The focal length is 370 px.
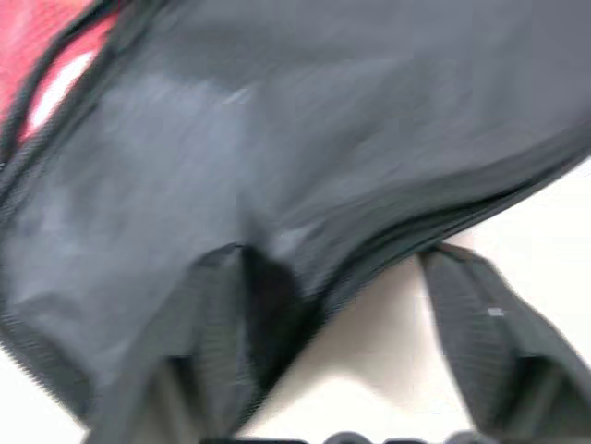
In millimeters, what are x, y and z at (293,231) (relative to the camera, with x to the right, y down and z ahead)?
(1, 3, 107)

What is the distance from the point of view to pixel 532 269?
4.19 inches

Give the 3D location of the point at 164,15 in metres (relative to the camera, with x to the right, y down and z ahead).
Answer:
(-0.048, -0.079, 0.139)

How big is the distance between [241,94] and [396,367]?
0.099m

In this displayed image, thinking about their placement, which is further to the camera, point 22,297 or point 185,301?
point 22,297

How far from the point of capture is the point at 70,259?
0.401ft

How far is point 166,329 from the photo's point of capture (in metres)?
0.069

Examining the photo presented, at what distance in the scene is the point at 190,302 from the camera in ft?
0.247

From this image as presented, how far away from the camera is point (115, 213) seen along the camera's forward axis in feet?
0.396

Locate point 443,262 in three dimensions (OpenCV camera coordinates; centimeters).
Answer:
(4.1, 1.1, 9.7)

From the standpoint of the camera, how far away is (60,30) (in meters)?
0.135

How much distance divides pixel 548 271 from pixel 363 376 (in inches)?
2.50

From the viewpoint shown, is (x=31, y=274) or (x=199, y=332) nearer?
(x=199, y=332)

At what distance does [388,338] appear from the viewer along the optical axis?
0.355ft

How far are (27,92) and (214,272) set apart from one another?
0.350 ft

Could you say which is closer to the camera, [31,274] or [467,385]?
[467,385]

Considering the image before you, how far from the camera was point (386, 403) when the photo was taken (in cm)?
10.9

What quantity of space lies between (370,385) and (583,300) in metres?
0.067

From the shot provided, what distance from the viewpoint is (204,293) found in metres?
0.078

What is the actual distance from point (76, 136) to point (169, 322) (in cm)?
9.9
